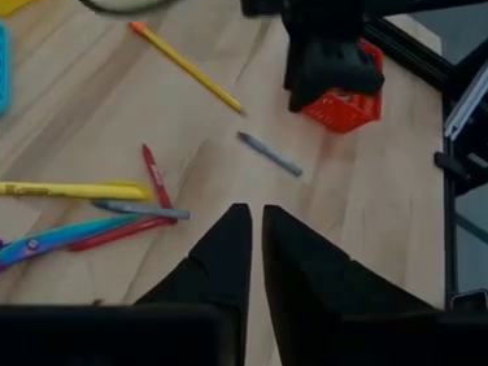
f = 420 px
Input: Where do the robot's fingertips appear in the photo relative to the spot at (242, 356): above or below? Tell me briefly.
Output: In the photo, the robot's fingertips are above the spot at (242, 356).
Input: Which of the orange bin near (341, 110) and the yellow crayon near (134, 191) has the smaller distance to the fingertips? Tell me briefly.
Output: That would be the yellow crayon.
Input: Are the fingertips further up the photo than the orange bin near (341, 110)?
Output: No.
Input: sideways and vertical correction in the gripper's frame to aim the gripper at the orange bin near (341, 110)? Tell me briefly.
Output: It's 13.9cm right and 7.2cm down in the gripper's frame.
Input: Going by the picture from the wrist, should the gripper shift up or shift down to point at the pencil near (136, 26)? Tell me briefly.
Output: Move up in the image.
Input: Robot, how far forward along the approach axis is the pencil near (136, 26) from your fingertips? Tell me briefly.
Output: It's 43.1cm.
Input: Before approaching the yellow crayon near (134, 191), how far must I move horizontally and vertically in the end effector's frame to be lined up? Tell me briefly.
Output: Move 9.1cm left and 10.7cm down.
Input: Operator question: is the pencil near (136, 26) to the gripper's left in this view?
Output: yes
